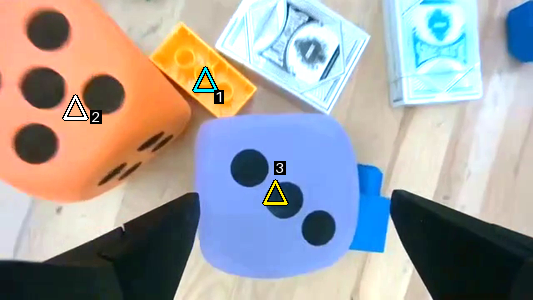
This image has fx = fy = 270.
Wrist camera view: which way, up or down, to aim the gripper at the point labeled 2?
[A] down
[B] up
[B] up

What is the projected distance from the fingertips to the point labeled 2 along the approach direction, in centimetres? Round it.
1cm

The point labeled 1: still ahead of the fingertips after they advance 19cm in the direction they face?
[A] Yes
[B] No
[B] No

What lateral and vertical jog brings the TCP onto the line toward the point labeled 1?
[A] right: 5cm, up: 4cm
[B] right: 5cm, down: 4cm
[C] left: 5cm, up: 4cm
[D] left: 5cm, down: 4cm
[C] left: 5cm, up: 4cm

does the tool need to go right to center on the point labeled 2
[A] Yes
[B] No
[B] No

